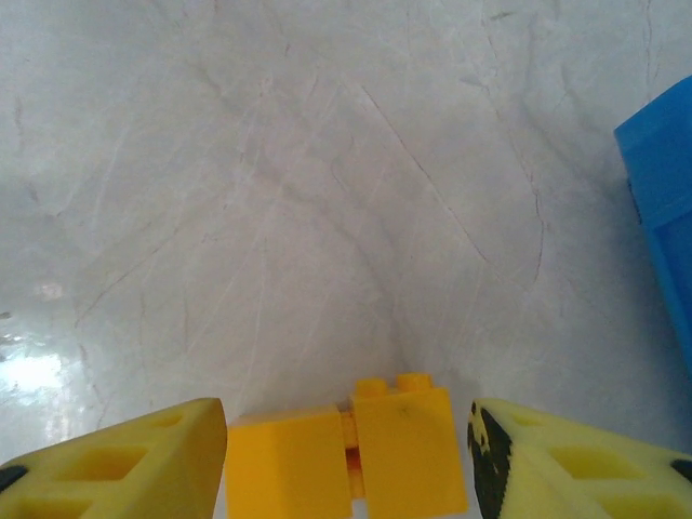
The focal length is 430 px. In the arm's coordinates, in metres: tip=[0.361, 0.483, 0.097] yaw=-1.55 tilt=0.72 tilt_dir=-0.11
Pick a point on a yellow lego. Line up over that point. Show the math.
Yellow lego: pixel (387, 451)
Spot straight below the gripper: (329, 402)
Gap right in the picture ~ 0.018 m
Gap up in the picture ~ -0.015 m
Picture right, in the arm's axes = (cos(yaw), sin(yaw)) = (cos(-1.55), sin(-1.55)) = (0.021, -1.000)
Picture up, in the arm's axes = (-sin(yaw), cos(yaw)) = (1.000, 0.021)
Move = gap right * picture right + gap up * picture up = 0.018 * (0.021, -1.000) + (-0.015) * (1.000, 0.021) = (-0.015, -0.018) m
Goal = tip + move = (0.361, 0.483) + (-0.015, -0.018) = (0.346, 0.465) m
Length of the move = sqrt((-0.015)**2 + (-0.018)**2) = 0.023 m
Lined up before the move (within 0.02 m)? 0.023 >= 0.02, so no
